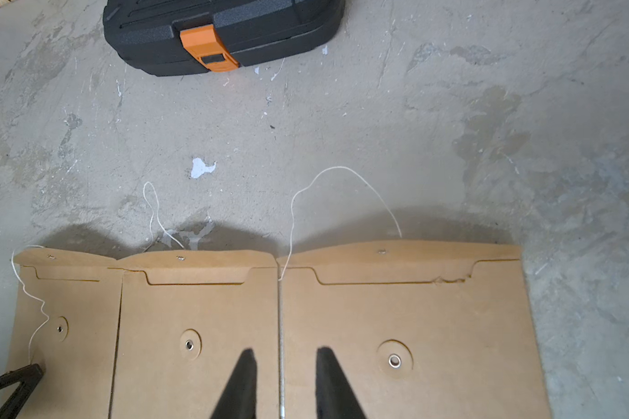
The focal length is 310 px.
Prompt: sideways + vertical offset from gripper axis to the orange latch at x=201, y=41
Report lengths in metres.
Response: left by 0.078 / up by 0.077

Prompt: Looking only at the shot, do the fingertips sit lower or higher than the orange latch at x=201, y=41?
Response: lower

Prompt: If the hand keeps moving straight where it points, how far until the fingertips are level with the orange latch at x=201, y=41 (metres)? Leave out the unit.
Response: 0.249

